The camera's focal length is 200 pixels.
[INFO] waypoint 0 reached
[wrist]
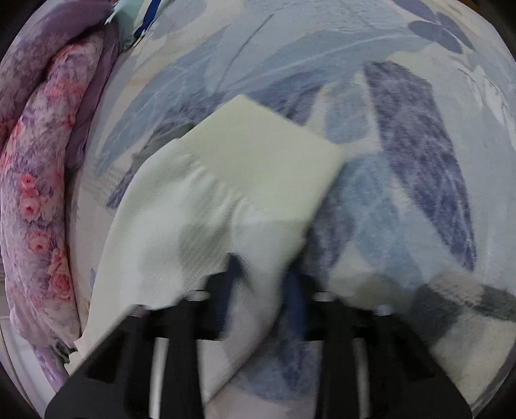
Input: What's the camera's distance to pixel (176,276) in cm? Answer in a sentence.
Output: The camera sees pixel (176,276) at a depth of 10.1 centimetres.
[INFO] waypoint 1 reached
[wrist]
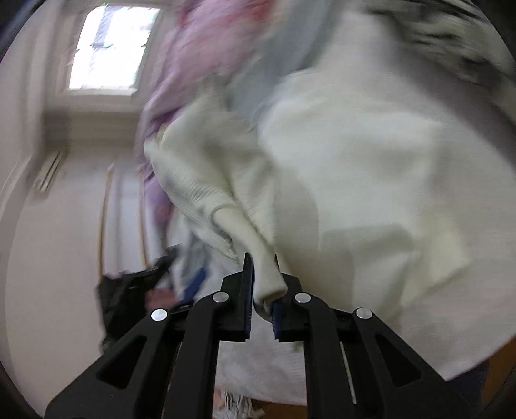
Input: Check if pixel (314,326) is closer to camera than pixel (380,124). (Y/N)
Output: Y.
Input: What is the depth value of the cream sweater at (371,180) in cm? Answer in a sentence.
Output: The depth at the cream sweater at (371,180) is 13.1 centimetres.
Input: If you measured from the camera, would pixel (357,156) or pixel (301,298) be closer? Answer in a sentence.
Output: Of pixel (357,156) and pixel (301,298), the camera is closer to pixel (301,298).
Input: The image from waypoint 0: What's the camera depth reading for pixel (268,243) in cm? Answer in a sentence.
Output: Pixel (268,243) lies at roughly 9.1 centimetres from the camera.
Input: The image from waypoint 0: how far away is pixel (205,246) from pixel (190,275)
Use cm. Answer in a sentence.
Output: Between pixel (190,275) and pixel (205,246), the distance is 1.9 centimetres.
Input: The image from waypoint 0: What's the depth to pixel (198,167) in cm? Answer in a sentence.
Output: Pixel (198,167) appears at a camera distance of 10.6 centimetres.
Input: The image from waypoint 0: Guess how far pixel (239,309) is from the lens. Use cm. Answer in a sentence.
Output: The camera is separated from pixel (239,309) by 9.1 centimetres.
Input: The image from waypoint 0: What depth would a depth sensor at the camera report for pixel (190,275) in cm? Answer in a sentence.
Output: From the lens, pixel (190,275) is about 10.0 centimetres away.
